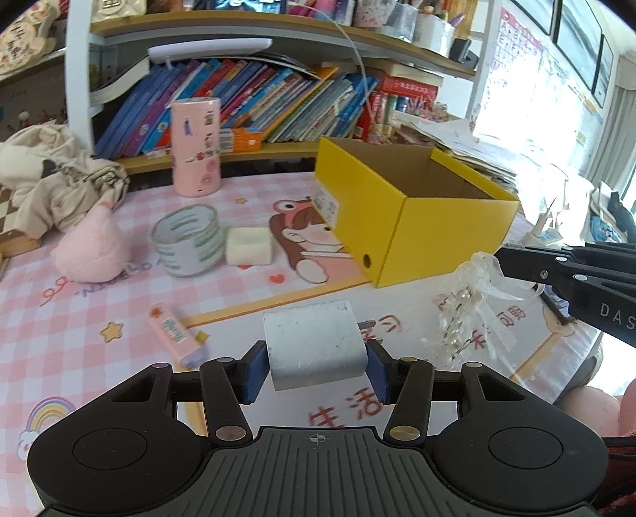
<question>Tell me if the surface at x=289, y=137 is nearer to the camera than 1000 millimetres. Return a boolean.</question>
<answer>True</answer>
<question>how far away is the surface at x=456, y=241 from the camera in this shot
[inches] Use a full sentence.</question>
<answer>The camera is separated from the surface at x=456, y=241 by 13.7 inches.</answer>
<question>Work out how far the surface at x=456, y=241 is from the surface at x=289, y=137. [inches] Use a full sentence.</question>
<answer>Going straight from the surface at x=456, y=241 to the surface at x=289, y=137 covers 18.0 inches.</answer>
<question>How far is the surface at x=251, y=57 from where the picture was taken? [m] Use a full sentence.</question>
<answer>The distance between the lens and the surface at x=251, y=57 is 0.475 metres.</answer>
